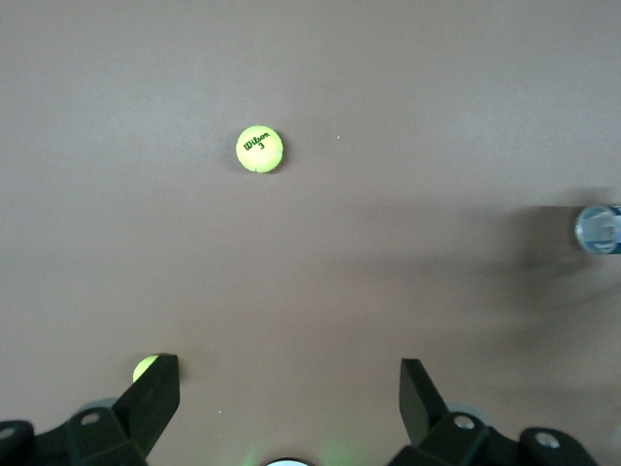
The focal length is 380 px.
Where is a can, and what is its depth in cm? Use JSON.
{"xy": [598, 222], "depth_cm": 56.7}
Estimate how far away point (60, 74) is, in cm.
56.8
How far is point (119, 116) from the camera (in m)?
0.582
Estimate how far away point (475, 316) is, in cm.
66.2
